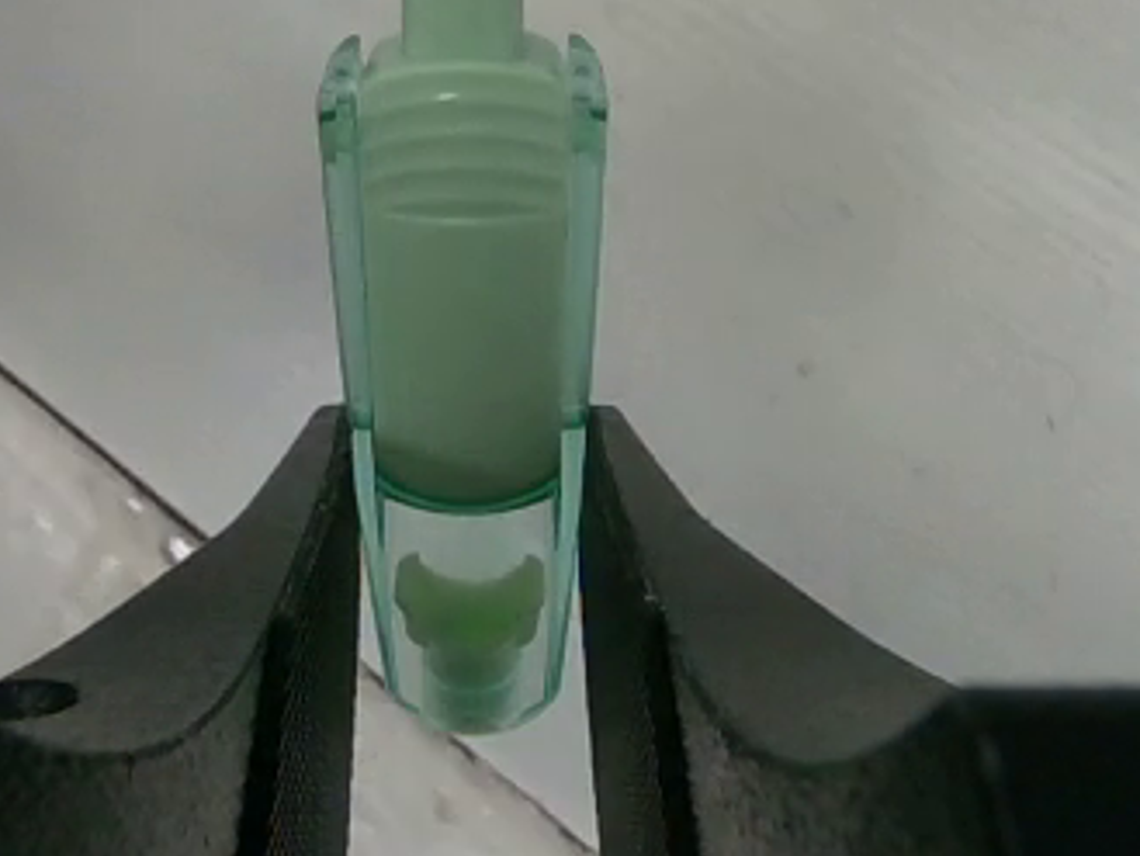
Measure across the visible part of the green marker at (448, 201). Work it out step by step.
Actual size ≈ 2.6 cm
Edge pixels: (327, 201), (601, 201)
Size in the image = 601 - 327 = 274 px
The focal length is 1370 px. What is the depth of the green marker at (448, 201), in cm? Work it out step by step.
Depth = focal length * actual size / size in the image = 1370 * 2.6 / 274 = 13.0 cm
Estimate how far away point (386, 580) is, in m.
0.144
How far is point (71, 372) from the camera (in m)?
0.349
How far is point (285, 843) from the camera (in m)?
0.080
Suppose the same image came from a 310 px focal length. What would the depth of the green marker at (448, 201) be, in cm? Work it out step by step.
Depth = focal length * actual size / size in the image = 310 * 2.6 / 274 = 2.9 cm
